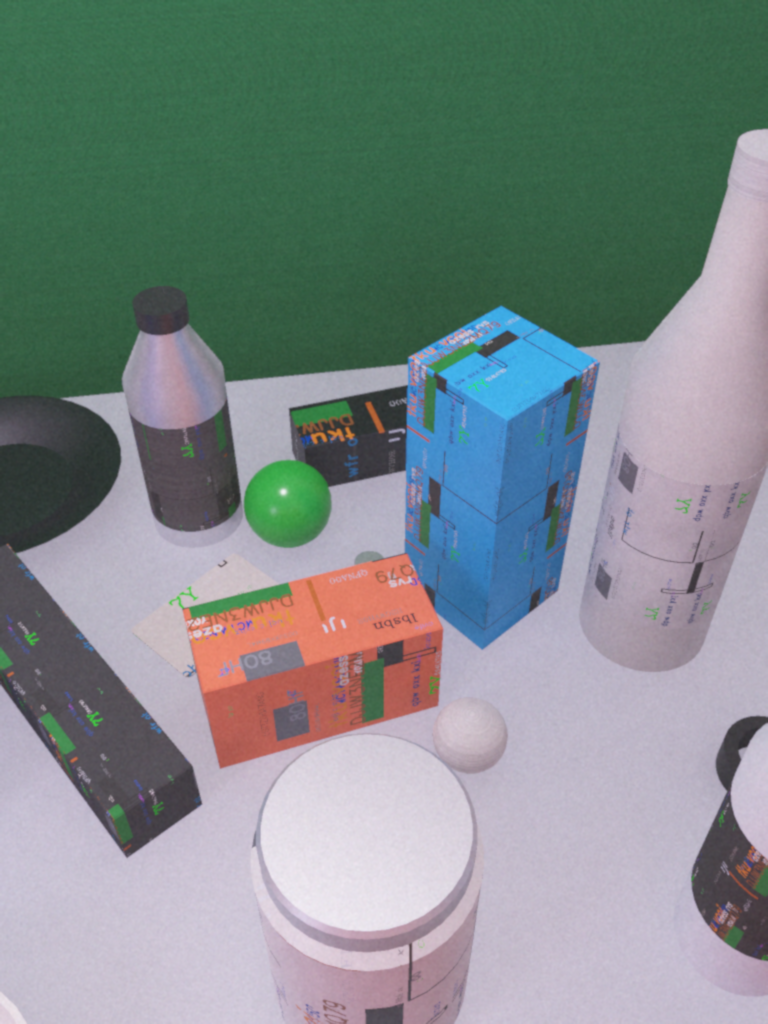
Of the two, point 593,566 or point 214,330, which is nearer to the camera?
point 593,566

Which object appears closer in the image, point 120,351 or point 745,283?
point 745,283

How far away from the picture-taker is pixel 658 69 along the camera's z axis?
0.79 meters

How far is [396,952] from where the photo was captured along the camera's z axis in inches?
13.90

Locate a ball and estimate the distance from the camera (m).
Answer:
[287, 503], 0.621 m

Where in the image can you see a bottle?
[688,447]

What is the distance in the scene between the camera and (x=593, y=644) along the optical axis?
1.973 ft

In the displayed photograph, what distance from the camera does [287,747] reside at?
1.806ft

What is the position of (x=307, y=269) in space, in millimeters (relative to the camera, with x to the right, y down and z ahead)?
(-65, -207, 862)

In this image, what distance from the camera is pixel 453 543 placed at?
56.6 cm

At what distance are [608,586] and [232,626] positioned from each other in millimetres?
209

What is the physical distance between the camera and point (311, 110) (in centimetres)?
76.7

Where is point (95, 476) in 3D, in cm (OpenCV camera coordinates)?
(-19.8, -2.4, 69.1)

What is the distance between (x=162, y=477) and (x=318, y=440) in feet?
0.36

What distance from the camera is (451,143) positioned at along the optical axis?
0.80 metres

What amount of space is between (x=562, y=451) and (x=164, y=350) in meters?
0.23

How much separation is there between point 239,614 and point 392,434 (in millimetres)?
206

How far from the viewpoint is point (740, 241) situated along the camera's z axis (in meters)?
0.42
